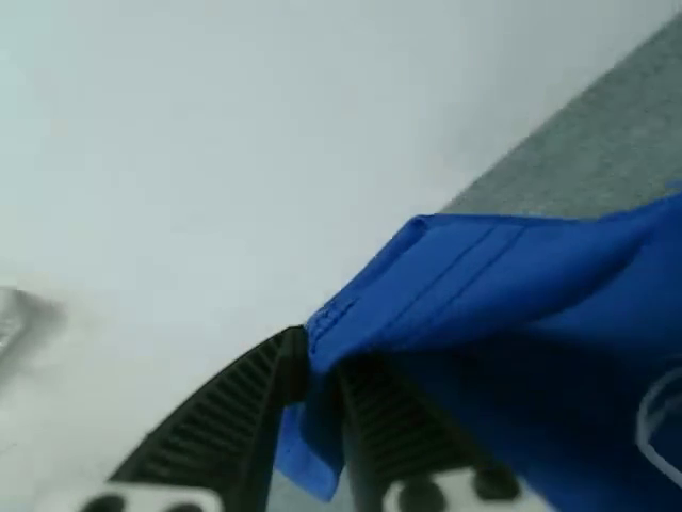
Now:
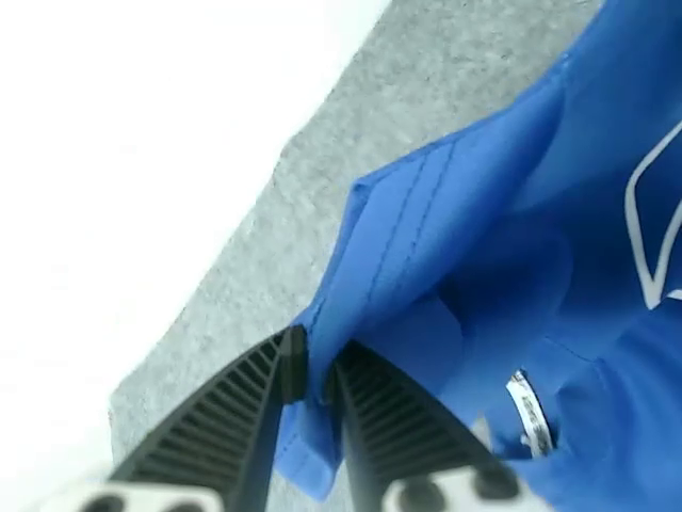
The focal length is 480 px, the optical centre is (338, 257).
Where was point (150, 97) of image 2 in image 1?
[297, 210]
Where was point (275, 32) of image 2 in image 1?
[385, 189]
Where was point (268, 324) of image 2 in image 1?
hidden
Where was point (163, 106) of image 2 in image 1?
[302, 217]
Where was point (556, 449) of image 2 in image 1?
hidden
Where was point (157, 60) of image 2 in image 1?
[309, 190]
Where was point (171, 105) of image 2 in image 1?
[307, 218]
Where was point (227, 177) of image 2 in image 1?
[325, 272]
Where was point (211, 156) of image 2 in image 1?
[319, 255]
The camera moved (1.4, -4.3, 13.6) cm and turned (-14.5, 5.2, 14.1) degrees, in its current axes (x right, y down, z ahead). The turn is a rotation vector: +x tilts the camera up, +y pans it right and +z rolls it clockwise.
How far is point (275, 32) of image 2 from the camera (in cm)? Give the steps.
In image 1: (385, 189)
Lens distortion: small
With the camera's turn undone = (385, 189) rotated by (14.5, -5.2, -14.1) degrees = (308, 54)
Parallax in x = 308 - 275 = 33 px
Pixels from centre = 308 - 338 = -30 px
Depth = (focal length * move right - pixels from centre * move ahead) / parallax = (480 * 1.4 - (-30) * 13.6) / 33 = (672 - (-408)) / 33 = 1080 / 33 = 32.7 cm
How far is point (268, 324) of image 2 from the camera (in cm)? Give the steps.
In image 1: hidden, so can't triangulate
Depth ~ 37.4 cm
